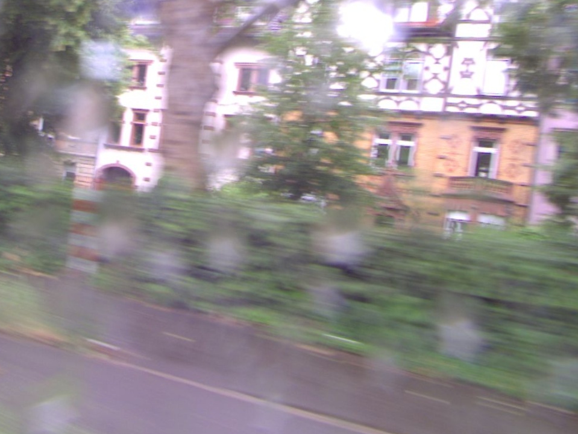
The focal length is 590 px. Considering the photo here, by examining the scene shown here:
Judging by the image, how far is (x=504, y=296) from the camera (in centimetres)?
589

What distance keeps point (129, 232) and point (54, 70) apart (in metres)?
14.2

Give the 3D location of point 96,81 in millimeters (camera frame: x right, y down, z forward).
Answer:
(-7032, -4778, 20844)

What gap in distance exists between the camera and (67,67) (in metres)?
21.0

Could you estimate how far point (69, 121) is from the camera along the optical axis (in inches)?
987

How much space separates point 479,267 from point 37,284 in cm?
507

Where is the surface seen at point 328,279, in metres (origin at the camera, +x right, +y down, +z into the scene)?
(0.39, 0.64, 6.50)

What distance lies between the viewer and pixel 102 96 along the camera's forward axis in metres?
22.5

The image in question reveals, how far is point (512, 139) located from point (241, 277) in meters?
25.3

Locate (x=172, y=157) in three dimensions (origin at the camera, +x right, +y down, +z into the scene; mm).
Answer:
(-1480, -724, 7401)

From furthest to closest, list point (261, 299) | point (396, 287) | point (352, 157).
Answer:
point (352, 157) → point (261, 299) → point (396, 287)

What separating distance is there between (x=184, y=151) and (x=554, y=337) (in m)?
4.34

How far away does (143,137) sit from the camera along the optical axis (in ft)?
116

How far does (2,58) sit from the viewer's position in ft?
74.1

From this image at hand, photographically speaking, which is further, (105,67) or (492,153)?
(492,153)

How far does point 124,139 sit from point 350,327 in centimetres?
3212

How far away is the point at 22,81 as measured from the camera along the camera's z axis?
20730 millimetres

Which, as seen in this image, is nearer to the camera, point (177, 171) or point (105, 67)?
point (177, 171)

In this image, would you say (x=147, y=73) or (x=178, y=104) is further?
(x=147, y=73)

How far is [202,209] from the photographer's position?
729 centimetres

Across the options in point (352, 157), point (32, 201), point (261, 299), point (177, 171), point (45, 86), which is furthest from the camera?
point (45, 86)

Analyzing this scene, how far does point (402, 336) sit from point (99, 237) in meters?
4.00

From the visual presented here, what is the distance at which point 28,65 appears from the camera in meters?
19.8
